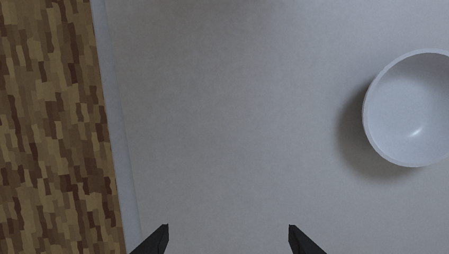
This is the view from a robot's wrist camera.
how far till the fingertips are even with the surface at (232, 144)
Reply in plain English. It's 6.7 cm.
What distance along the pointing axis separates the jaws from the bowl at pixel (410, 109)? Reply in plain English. That'd be 7.1 cm.
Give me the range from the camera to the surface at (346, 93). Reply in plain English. Depth: 20.8 cm.
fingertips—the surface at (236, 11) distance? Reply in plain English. 15.7 cm.
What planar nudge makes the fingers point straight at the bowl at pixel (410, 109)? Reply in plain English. Shift it 14.9 cm to the right and 6.7 cm up.
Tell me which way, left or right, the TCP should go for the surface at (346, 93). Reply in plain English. The surface at (346, 93)? right.
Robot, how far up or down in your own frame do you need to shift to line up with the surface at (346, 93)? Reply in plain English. Roughly 8.0 cm up.
